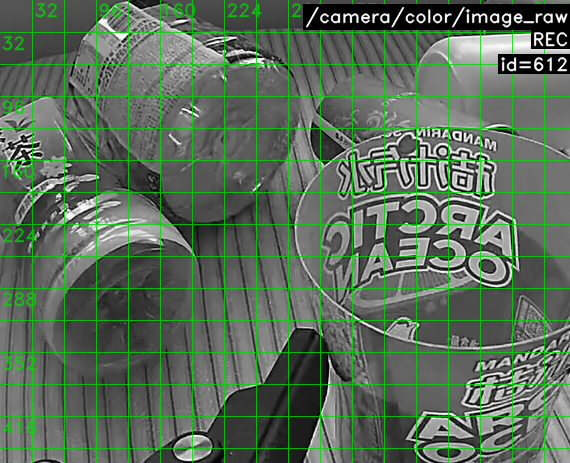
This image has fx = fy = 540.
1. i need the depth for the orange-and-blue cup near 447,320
Approximately 13.8 centimeters
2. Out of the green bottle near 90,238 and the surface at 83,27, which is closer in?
The green bottle near 90,238
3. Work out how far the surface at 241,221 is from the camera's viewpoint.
Approximately 27.0 centimeters
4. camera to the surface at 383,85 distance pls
Approximately 25.3 centimeters
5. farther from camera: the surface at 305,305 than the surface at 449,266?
Yes
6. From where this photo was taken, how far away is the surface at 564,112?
Approximately 26.2 centimeters
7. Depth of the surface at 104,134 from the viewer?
Approximately 24.5 centimeters
